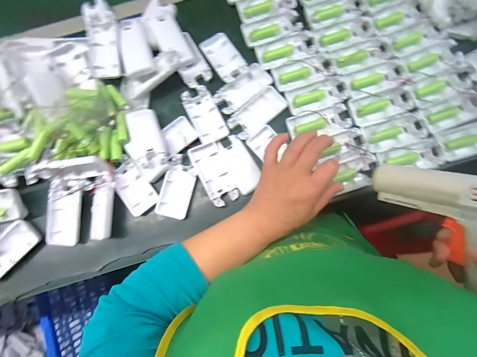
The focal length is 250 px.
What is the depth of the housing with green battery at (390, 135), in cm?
38.1
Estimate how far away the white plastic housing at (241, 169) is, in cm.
38.1
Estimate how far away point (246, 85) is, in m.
0.383
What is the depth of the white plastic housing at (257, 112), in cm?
39.1
